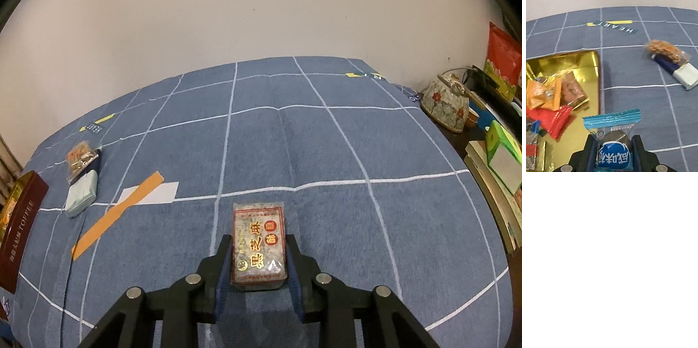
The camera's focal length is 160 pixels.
Quick one: depth of the pale blue packet at x=690, y=76?
A. 0.29 meters
B. 0.18 meters
A
The spot at pixel x=678, y=71 is less than 0.2 meters from camera, true?
A. Yes
B. No
B
I'm wondering how far the spot at pixel x=603, y=133 is from the gold tin at x=590, y=60.
A. 0.41 meters
B. 0.13 meters
C. 0.72 meters
D. 0.23 meters
D
